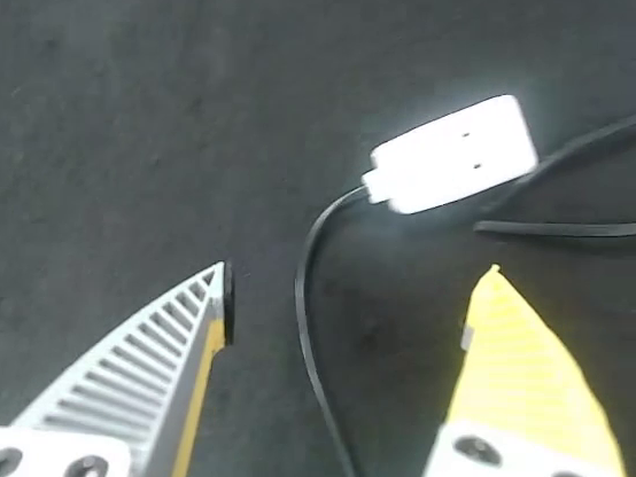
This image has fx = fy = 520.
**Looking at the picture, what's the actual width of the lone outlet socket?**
To fit around the lone outlet socket, the fingers should spread 0.029 metres.

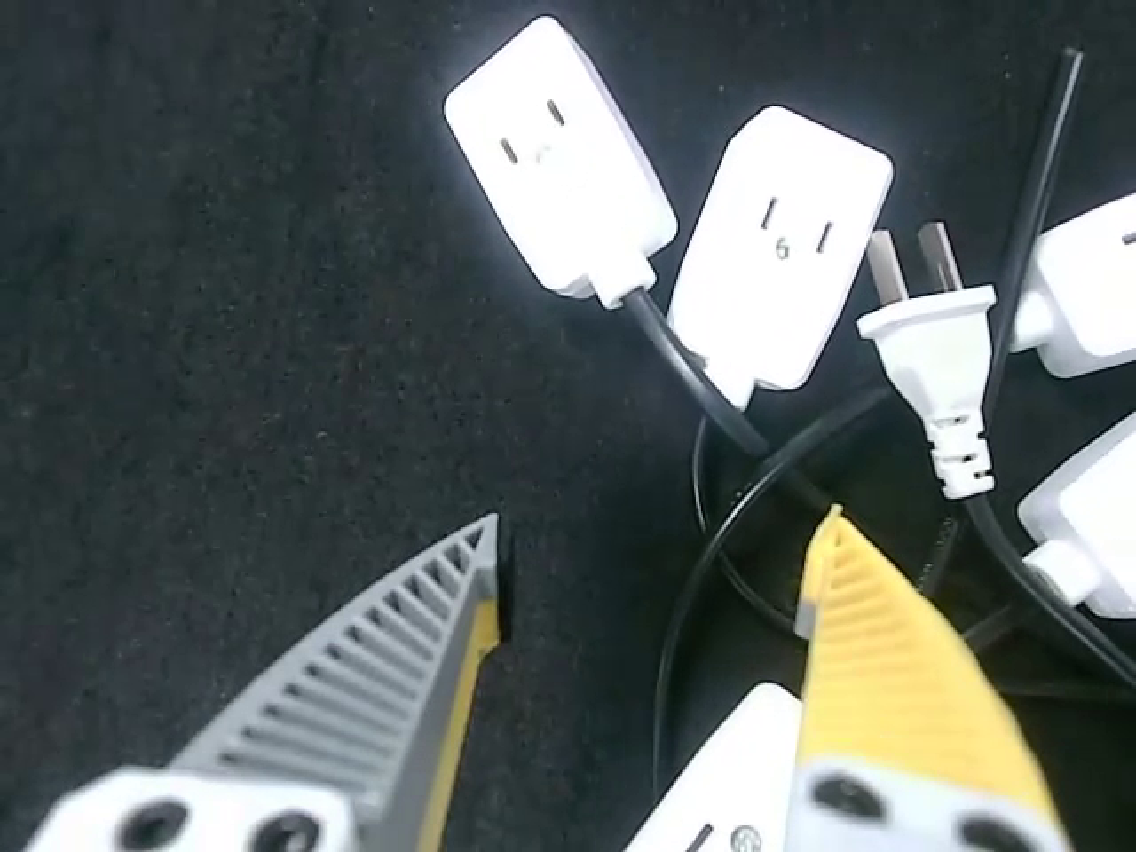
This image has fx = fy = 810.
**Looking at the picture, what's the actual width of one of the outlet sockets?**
To fit around one of the outlet sockets, the fingers should spread 0.031 metres.

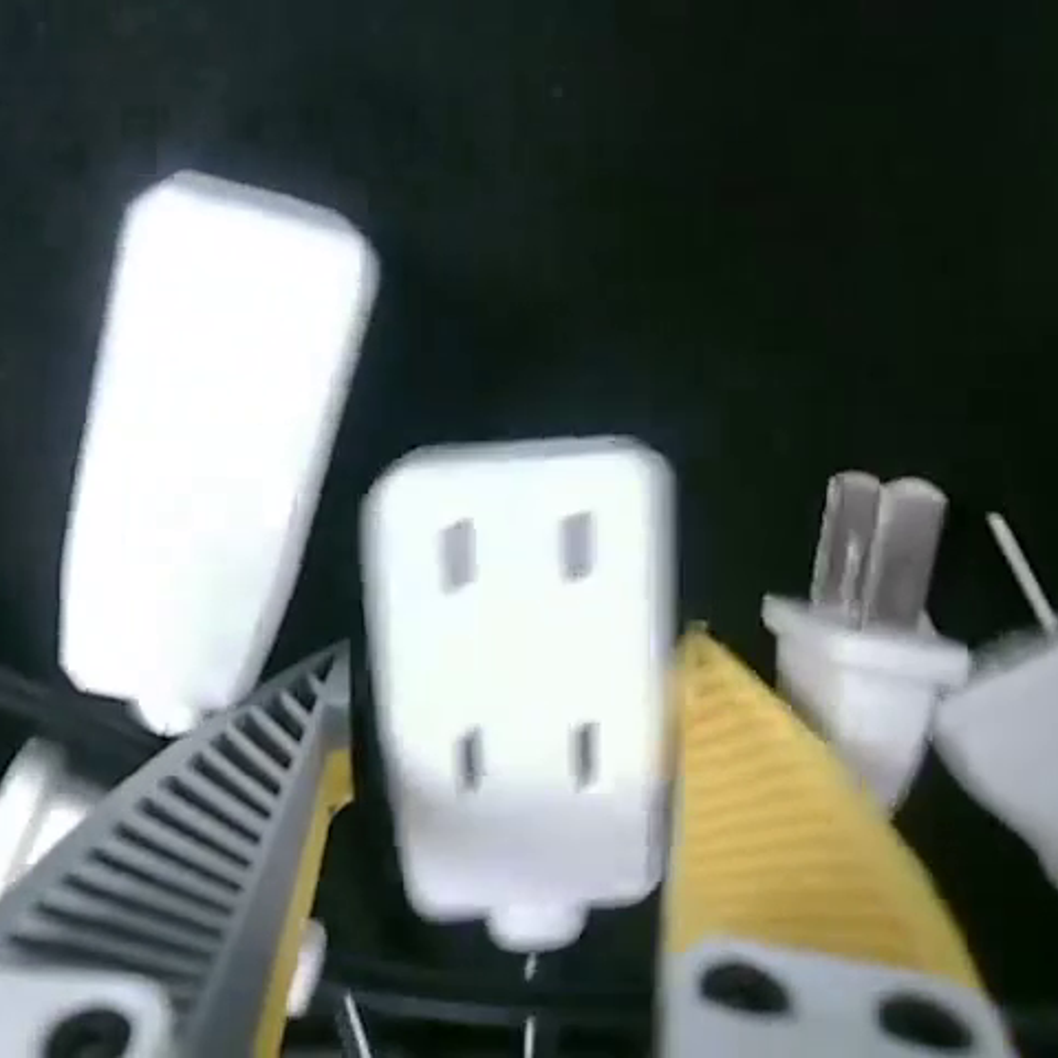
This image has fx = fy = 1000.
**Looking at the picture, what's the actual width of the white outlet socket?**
To fit around the white outlet socket, the fingers should spread 0.030 metres.

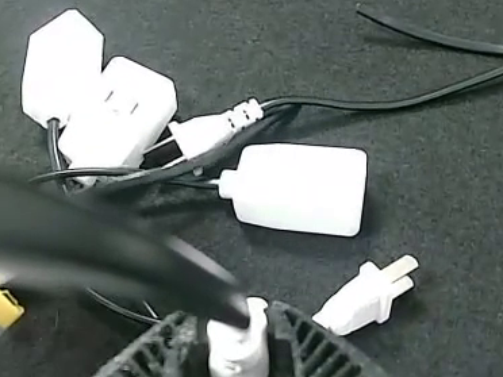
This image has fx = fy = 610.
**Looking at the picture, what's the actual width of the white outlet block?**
To fit around the white outlet block, the fingers should spread 0.032 metres.

